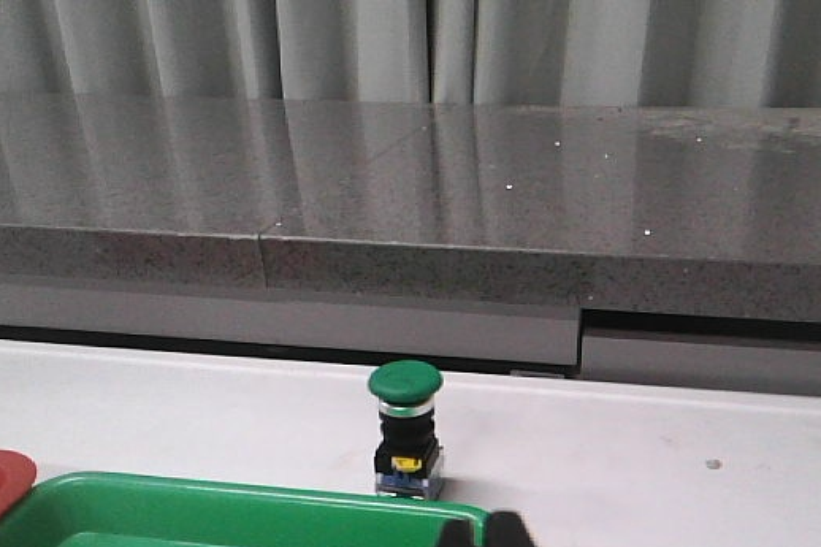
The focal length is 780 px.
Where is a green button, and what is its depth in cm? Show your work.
Position in the image: (406, 381)
Edge pixels: (370, 382), (441, 382)
Apparent size = 441 - 370 = 71 px
Real size: about 3.6 cm
Depth = focal length * real size / apparent size = 780 * 3.6 / 71 = 39.5 cm
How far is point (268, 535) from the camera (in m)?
0.39
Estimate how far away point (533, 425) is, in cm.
50.1
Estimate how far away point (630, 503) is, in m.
0.43
